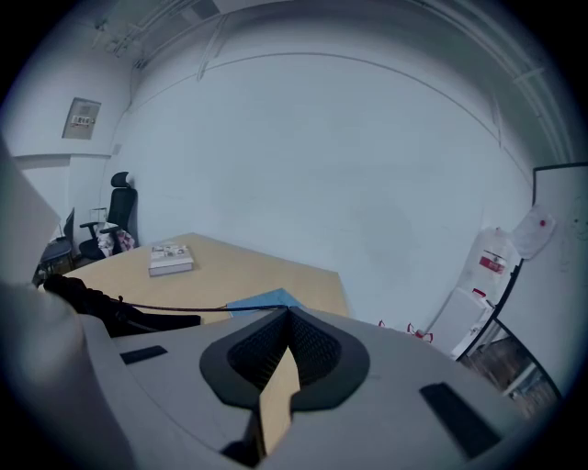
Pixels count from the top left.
Prompt: What's the z-distance of the spot at pixel x=205, y=279 from the camera in meters?
Response: 0.428

Prompt: Tell me if the spot at pixel x=402, y=315 is nearer to the camera than 0.5m. True or false?
Response: False

Prompt: Depth reading at the spot at pixel x=252, y=261 in meters?
Response: 0.631

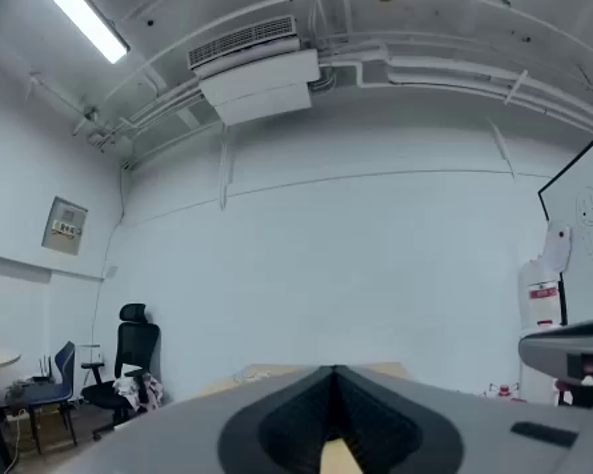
Prompt: What's the z-distance of the spot at pixel x=349, y=121 from the camera in meters?
Response: 1.745

Prompt: Tell me if the spot at pixel x=273, y=96 is nearer to the camera than 4m. True or false?
Response: True

Prompt: Depth reading at the spot at pixel x=277, y=318 in meters?
Response: 1.303

